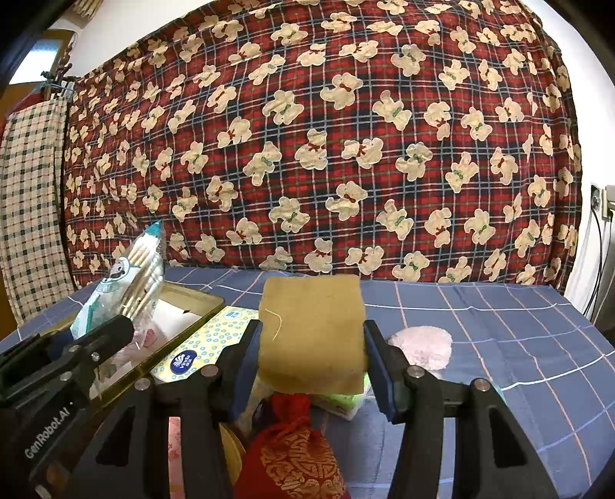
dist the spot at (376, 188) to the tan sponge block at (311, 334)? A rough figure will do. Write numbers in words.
thirty-five centimetres
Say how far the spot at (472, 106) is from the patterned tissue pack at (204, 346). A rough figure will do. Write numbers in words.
fifty-eight centimetres
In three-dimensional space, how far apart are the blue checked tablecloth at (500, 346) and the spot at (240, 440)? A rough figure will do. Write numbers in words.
thirty-two centimetres
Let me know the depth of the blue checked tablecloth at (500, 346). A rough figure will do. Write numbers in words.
twenty-three centimetres
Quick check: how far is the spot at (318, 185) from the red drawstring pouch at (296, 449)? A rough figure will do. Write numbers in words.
thirty-nine centimetres
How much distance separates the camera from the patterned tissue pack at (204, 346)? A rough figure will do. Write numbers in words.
eighteen centimetres
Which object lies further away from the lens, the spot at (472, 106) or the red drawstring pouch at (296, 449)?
the spot at (472, 106)
